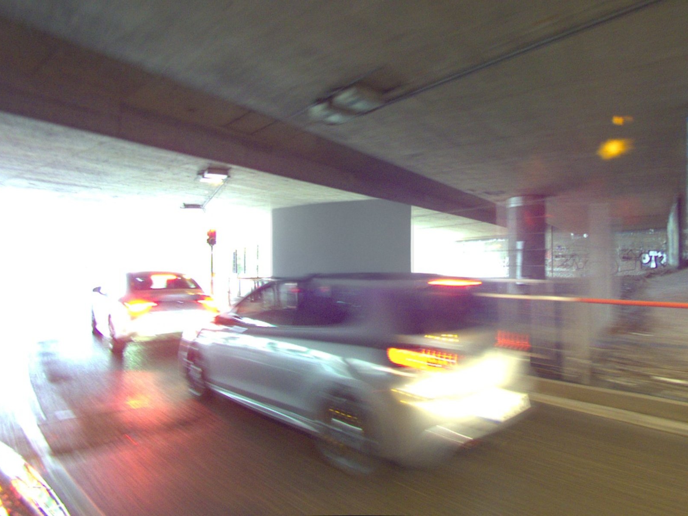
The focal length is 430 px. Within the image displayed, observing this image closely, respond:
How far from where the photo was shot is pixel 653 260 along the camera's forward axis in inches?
1473

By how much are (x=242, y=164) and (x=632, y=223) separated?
32.4 meters

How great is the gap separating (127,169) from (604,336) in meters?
13.9

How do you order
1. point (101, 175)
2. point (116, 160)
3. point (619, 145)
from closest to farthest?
point (619, 145) < point (116, 160) < point (101, 175)

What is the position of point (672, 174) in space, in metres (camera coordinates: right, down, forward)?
(11.47, -2.85, 14.53)

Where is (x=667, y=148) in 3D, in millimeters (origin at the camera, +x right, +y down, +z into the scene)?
(8753, -2876, 11276)

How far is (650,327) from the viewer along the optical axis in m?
6.91

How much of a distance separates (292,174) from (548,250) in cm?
1150

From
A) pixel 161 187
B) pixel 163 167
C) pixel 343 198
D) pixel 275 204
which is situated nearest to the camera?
pixel 163 167

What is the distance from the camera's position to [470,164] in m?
12.7

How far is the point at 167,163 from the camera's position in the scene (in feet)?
43.5

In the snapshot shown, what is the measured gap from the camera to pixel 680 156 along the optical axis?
12061 millimetres

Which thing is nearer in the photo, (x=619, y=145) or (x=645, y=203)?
(x=619, y=145)

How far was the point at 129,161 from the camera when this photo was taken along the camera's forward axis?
511 inches

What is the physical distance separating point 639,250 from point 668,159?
31.2m

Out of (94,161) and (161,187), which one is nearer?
(94,161)

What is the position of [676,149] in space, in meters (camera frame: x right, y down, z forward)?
(9.07, -2.88, 11.35)

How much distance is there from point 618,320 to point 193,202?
18414 millimetres

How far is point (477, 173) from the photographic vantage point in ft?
46.3

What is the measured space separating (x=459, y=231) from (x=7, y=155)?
37.9m

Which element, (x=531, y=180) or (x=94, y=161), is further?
(x=531, y=180)

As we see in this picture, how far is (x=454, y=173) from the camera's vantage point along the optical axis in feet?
45.7

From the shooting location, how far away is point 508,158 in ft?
39.8
